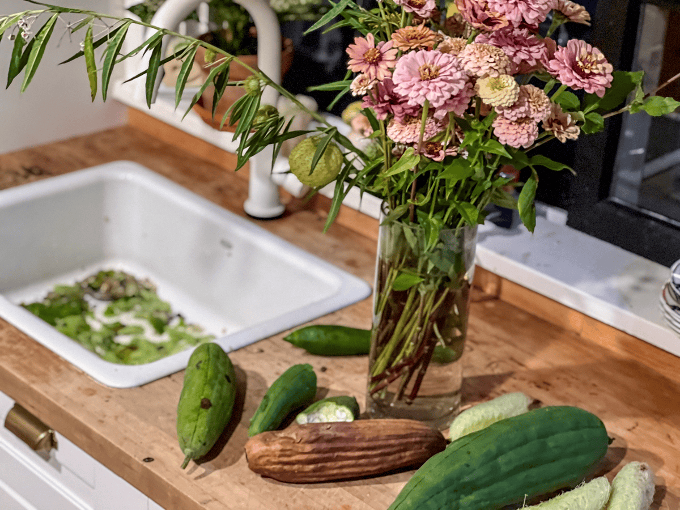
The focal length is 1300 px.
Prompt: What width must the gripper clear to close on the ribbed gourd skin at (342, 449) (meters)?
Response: 0.064 m.

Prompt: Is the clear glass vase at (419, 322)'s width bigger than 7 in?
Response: No.

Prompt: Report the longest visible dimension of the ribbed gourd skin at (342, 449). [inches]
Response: 9.0 in.

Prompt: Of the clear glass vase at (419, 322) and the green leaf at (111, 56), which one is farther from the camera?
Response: The clear glass vase.

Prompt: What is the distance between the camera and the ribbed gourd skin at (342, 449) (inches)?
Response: 58.8 in.

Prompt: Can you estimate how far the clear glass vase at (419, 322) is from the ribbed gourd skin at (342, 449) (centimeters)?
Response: 17.5 cm.

